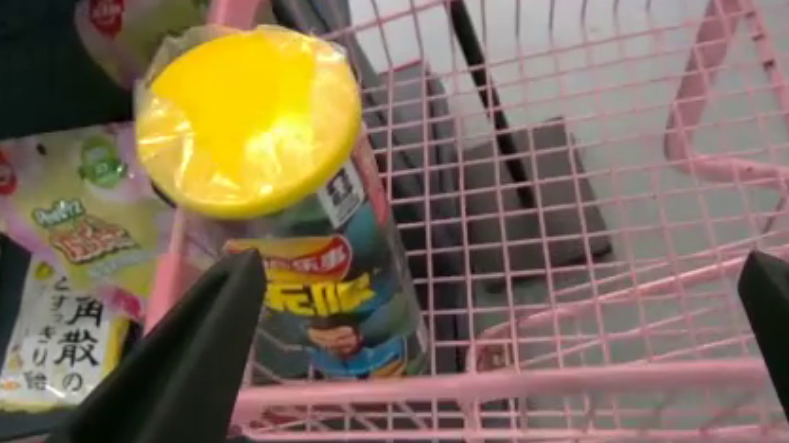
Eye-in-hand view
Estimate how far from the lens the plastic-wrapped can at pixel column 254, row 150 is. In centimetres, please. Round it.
about 19cm

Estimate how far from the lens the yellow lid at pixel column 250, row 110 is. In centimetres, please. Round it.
about 19cm

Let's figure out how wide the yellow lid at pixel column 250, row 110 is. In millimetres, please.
about 70mm

